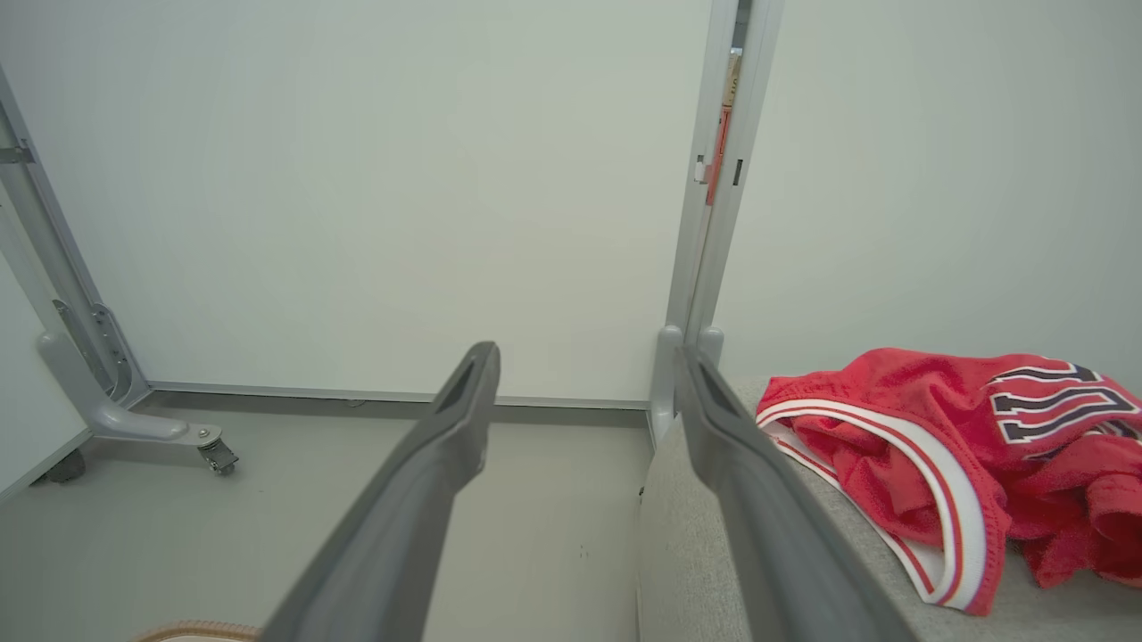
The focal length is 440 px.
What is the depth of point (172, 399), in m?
0.855
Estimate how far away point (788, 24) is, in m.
0.520
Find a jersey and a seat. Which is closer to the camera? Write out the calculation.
Jersey: pixel (936, 429), depth ≈ 23.5 cm
Seat: pixel (687, 553), depth ≈ 31.4 cm
Depths: 23.5 < 31.4
Closer: jersey
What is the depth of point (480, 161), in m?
0.601
